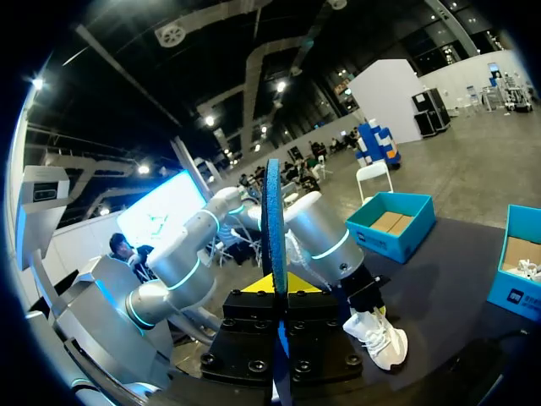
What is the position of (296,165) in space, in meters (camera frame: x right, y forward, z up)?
(0.505, 6.316, 1.547)

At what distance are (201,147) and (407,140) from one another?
25.200ft

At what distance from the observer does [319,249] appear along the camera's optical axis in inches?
13.43

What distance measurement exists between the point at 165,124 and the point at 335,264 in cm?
630.3

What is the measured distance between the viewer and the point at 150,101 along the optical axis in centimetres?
331.1

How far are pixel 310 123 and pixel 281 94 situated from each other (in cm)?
175.6

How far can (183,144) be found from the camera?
5351 millimetres

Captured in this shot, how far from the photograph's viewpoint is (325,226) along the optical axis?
1.104 feet

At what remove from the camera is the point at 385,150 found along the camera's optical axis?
3327 millimetres

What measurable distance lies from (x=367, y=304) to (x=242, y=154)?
7142 millimetres

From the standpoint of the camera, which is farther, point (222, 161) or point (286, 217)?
point (222, 161)

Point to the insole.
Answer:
(272,216)

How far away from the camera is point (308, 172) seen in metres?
5.921

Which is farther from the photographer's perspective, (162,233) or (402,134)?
(402,134)

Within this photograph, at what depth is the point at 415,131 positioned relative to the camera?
4263 millimetres

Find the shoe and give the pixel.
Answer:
(378, 334)

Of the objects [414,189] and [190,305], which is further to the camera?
[414,189]

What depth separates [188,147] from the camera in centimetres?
573.0

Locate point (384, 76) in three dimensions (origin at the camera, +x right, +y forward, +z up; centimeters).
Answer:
(335.5, 393.5, 433.4)
